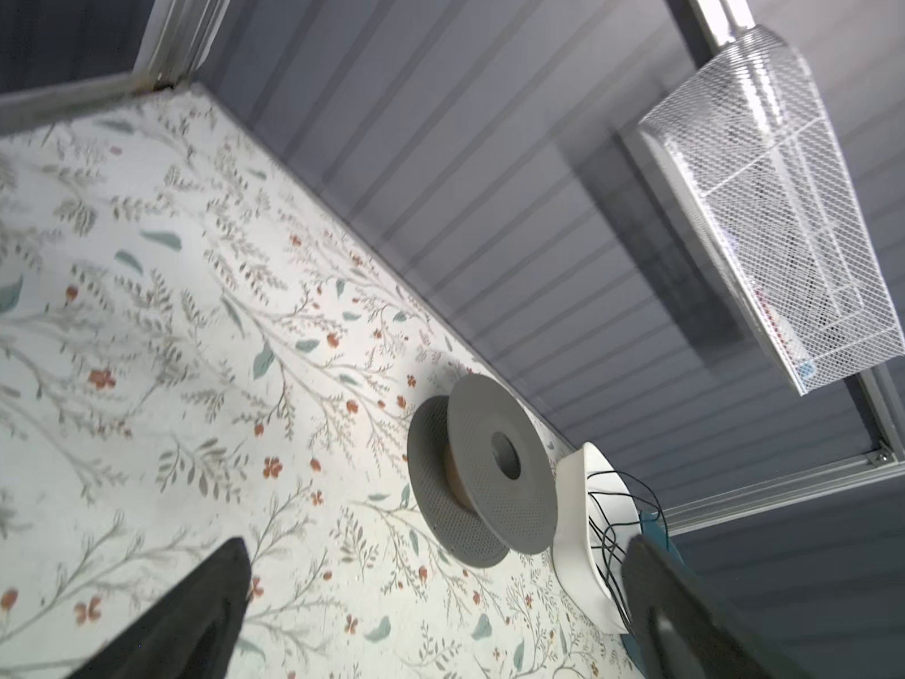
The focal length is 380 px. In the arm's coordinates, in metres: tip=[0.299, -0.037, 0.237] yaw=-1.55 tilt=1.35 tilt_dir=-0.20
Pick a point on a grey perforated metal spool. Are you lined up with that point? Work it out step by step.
Grey perforated metal spool: at (460, 531)
Where the gripper would land, going straight down: (144, 669)
Offset right in the image ≈ 0.257 m
Offset up in the image ≈ 0.132 m
Image right, in the arm's axes = (cos(yaw), sin(yaw)) = (cos(-1.55), sin(-1.55)) = (0.021, -1.000)
Image up, in the arm's axes = (-sin(yaw), cos(yaw)) = (1.000, 0.021)
Move = offset right * image right + offset up * image up = 0.257 * (0.021, -1.000) + 0.132 * (1.000, 0.021) = (0.137, -0.254) m
Target = tip + move = (0.299, -0.037) + (0.137, -0.254) = (0.436, -0.291) m
Distance to move = sqrt(0.137^2 + (-0.254)^2) = 0.289 m
Lined up (within 0.02 m)? 0.289 >= 0.02, so no
